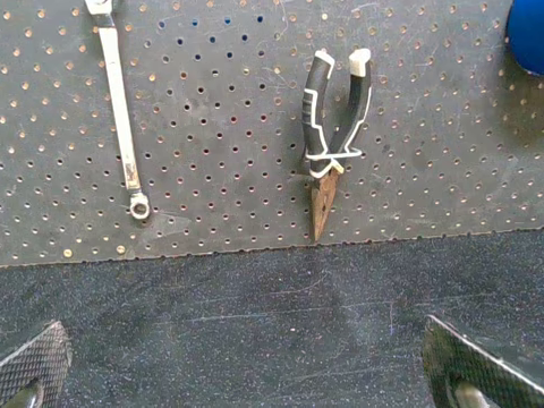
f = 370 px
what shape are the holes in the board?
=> small and round
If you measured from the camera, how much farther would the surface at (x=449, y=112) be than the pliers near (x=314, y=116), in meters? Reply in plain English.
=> The distance from the camera to the surface at (x=449, y=112) exceeds that to the pliers near (x=314, y=116) by 0.051 m.
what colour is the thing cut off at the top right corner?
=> it's blue.
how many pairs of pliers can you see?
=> there's just one pair of pliers.
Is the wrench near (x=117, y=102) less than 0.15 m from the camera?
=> no
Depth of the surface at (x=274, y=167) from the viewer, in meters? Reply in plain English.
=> Relative to the camera, the surface at (x=274, y=167) sits at a depth of 0.342 m.
